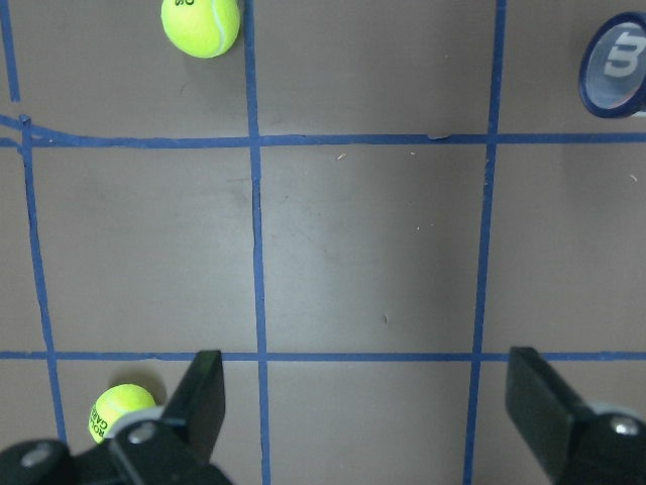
Compare pixel column 177, row 447 with pixel column 37, row 355: which one is closer to the camera? pixel column 177, row 447
distance from camera to pixel column 3, row 198? A rough figure will do. approx. 20in
What distance separates pixel column 625, row 358 from the camera? A rough figure will do. approx. 21in
How distant is pixel column 177, row 447 from pixel column 3, row 198? A rough figure will do. approx. 20in
Tell me the distance from the viewpoint to pixel column 444, row 252. A rough figure will do. approx. 20in
How far is pixel column 499, row 153 from me, looking through this camera? A rough figure will do. approx. 19in
I want to know how far pixel column 444, row 252 is from pixel column 625, row 358. A rough figure will do. approx. 10in
How far does pixel column 601, row 157 lie from the point of view of this shot? A rough figure will do. approx. 19in
